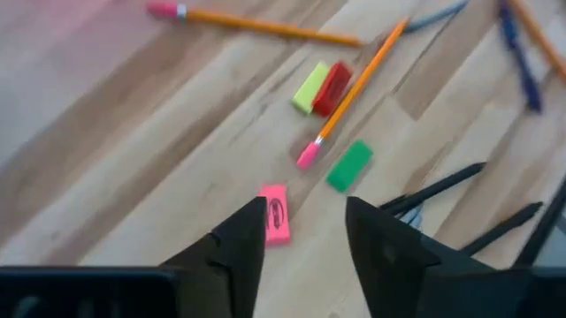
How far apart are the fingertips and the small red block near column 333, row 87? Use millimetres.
174
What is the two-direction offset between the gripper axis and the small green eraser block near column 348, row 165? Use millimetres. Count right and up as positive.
[48, -37]
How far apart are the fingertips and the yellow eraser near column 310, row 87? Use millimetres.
175
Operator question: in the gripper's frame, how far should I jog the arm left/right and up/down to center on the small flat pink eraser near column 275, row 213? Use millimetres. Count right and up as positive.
[-19, -68]
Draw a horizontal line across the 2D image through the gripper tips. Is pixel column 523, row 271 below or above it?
below
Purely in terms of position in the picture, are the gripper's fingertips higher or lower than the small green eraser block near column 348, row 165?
lower
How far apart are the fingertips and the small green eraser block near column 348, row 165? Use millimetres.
160
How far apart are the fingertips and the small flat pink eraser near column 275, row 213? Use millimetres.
135
